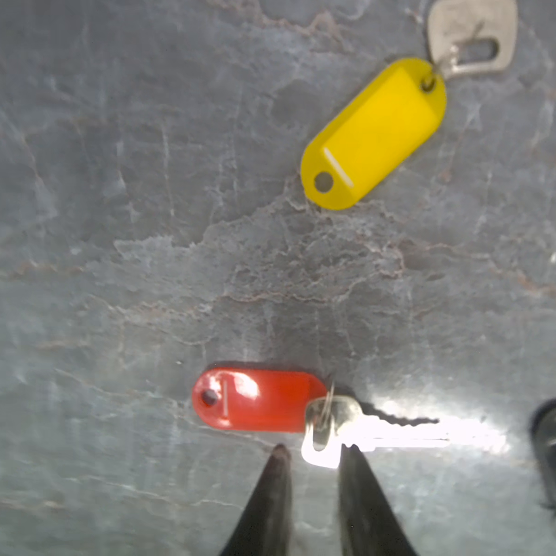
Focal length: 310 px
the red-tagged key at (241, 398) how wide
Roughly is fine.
The red-tagged key at (241, 398): about 2 centimetres.

